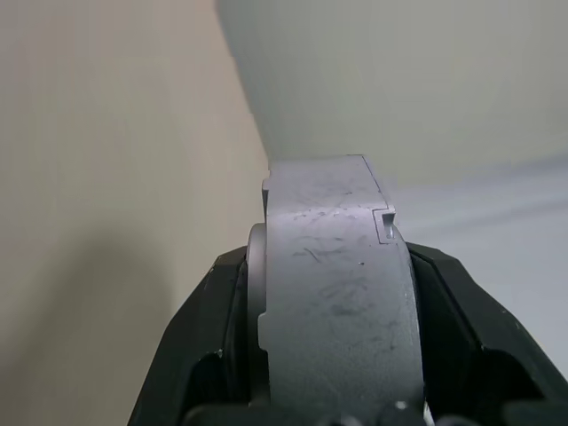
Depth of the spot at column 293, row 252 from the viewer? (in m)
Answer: ~0.072 metres.
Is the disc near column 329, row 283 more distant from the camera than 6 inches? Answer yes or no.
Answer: No.
